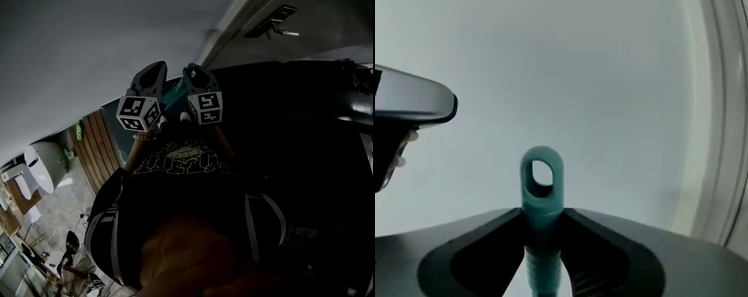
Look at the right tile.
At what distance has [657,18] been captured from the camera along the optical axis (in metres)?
0.183

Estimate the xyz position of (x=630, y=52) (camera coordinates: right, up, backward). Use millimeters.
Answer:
(95, 125, -204)

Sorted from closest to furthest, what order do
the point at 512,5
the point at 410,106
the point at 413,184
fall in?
the point at 410,106 → the point at 512,5 → the point at 413,184

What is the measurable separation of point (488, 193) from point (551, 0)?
34.2 centimetres

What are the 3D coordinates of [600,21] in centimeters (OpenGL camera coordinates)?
(5.7, 17.2, -19.9)

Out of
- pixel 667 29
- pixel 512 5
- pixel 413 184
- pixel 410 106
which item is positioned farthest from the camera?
pixel 413 184

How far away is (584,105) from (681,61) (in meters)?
0.148

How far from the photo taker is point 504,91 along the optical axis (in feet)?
0.825

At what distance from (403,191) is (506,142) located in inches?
14.58

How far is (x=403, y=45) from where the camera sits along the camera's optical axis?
0.272 meters

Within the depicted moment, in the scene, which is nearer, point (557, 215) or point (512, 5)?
point (557, 215)

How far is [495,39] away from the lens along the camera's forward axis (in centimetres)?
23.2

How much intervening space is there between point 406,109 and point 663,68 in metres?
0.270

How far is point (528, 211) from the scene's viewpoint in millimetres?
105

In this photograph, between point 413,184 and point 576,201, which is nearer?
point 576,201

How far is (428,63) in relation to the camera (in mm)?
268

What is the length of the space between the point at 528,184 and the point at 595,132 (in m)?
0.154

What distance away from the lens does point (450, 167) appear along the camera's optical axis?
31.1 centimetres

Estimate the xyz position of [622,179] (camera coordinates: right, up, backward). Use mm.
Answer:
(88, -46, -251)

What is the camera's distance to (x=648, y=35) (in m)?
0.192

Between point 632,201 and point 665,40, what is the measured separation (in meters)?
0.233

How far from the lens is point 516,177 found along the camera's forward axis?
283 millimetres

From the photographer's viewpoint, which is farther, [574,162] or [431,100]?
[574,162]
